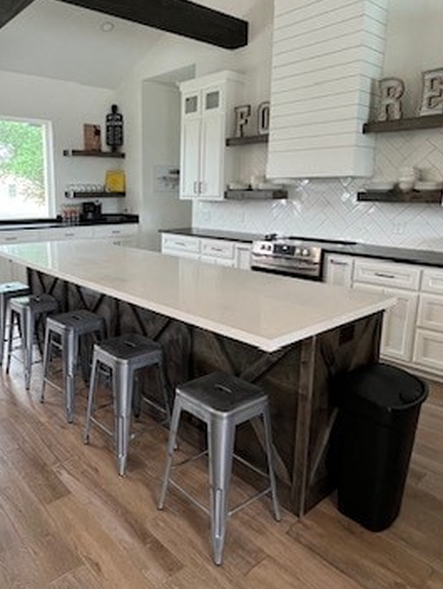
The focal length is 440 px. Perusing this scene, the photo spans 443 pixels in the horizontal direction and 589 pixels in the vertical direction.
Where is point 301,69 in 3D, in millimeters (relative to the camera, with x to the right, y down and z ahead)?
(681, -1994, 3945)

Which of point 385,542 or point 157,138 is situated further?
point 157,138

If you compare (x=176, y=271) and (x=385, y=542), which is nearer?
(x=385, y=542)

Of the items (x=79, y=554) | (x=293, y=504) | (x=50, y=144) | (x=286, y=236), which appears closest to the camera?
(x=79, y=554)

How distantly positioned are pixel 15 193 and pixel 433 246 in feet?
16.6

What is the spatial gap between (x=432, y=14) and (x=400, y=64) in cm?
38

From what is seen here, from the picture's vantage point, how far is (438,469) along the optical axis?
2.45m

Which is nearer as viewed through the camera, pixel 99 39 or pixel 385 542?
pixel 385 542

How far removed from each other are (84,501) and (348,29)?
384 cm

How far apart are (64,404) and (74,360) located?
0.45 metres

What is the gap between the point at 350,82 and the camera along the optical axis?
370 centimetres

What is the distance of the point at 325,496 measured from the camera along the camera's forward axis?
217 centimetres

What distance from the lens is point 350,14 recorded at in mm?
3594

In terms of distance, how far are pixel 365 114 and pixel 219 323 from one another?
9.59 feet

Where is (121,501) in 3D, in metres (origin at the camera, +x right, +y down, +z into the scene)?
(-0.47, 0.93, 2.00)

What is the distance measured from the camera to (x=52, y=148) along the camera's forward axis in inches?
233

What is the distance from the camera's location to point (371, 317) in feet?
7.24

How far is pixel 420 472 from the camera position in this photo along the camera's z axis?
2.41m

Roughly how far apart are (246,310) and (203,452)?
932 millimetres

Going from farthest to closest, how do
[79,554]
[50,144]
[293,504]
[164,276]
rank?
[50,144] → [164,276] → [293,504] → [79,554]

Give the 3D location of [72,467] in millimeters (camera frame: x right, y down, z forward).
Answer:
(-762, 869, 2196)

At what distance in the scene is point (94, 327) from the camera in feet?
8.54

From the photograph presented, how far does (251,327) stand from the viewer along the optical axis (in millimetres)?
1632
